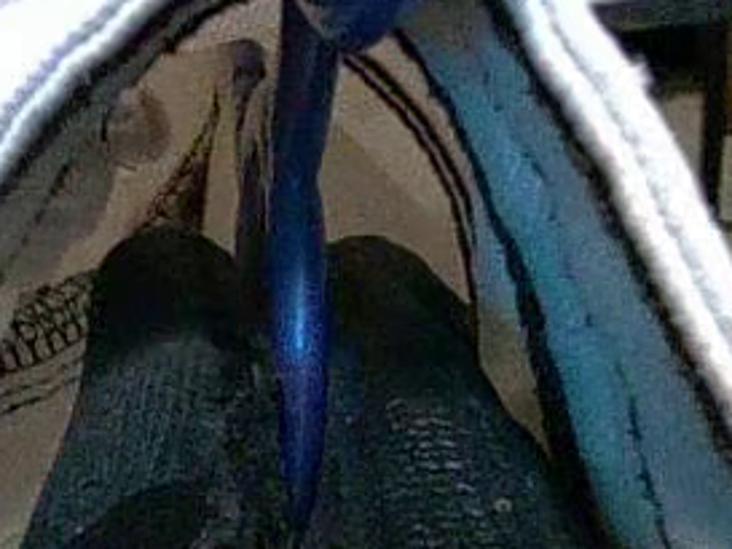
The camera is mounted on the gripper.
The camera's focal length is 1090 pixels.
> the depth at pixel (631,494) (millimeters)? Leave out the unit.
71
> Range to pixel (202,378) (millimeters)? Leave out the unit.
70
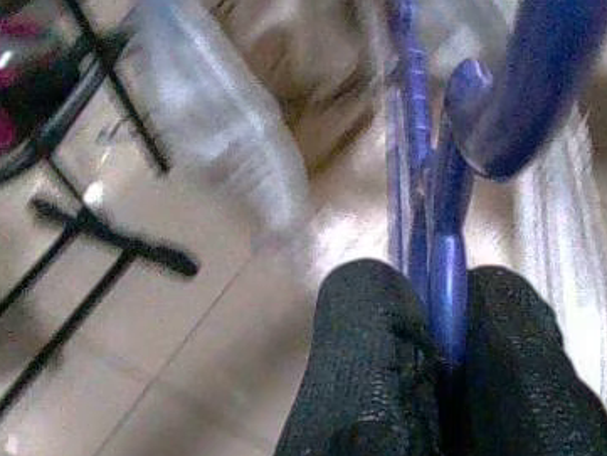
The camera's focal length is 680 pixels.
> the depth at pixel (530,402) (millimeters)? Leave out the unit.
63
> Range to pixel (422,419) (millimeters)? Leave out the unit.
64
